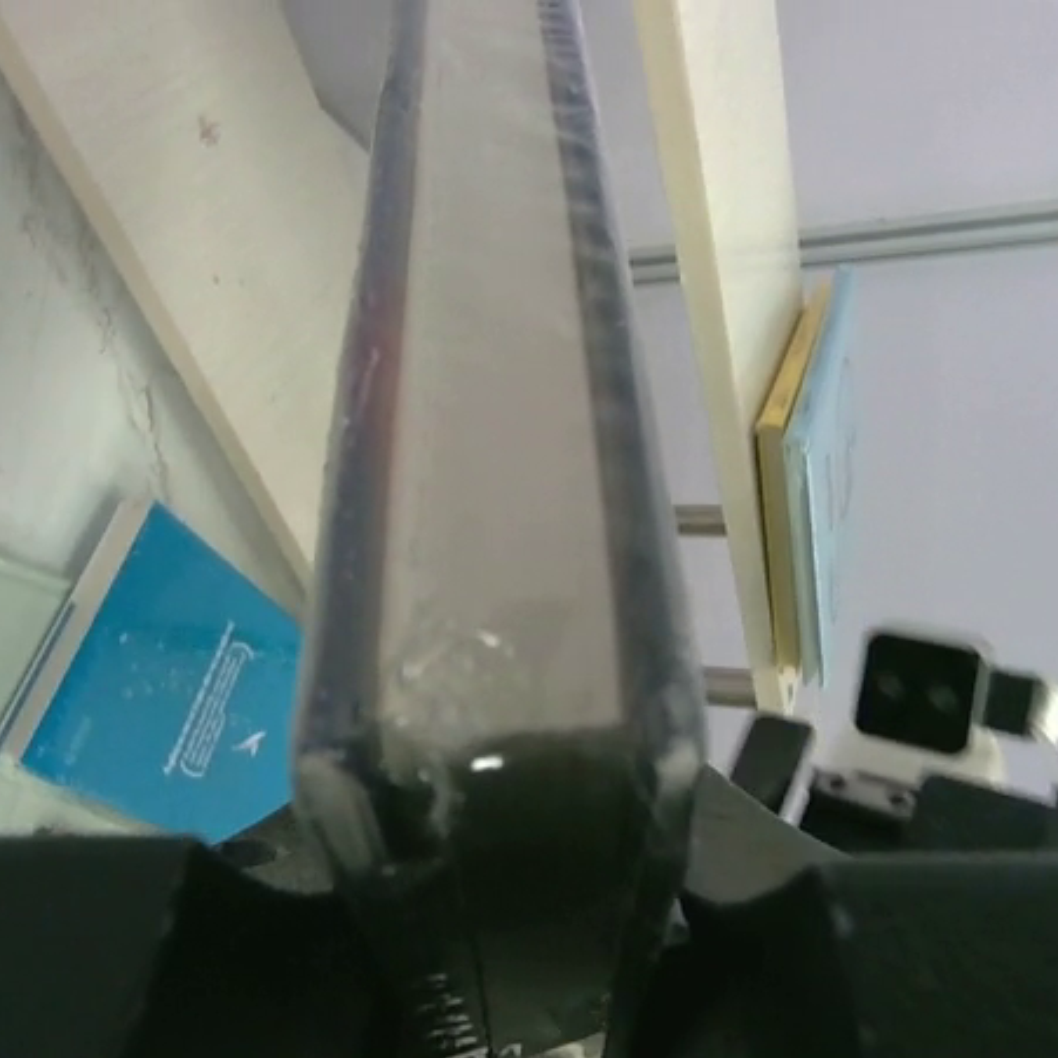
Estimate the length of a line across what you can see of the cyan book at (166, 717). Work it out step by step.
True size ≈ 14.9 cm
Endpoints: (117, 811), (243, 575)
Size in the image = √((243 − 117)² + (811 − 575)²) = 268 px
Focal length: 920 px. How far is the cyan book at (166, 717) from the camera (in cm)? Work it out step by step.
Distance = focal length × true size ÷ size in the image = 920 × 14.9 ÷ 268 = 51.1 cm
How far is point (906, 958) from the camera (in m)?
0.032
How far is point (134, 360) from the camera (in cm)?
53.1
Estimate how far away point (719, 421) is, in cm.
41.4
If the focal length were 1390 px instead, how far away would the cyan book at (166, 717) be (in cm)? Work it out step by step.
Distance = focal length × true size ÷ size in the image = 1390 × 14.9 ÷ 268 = 77.3 cm
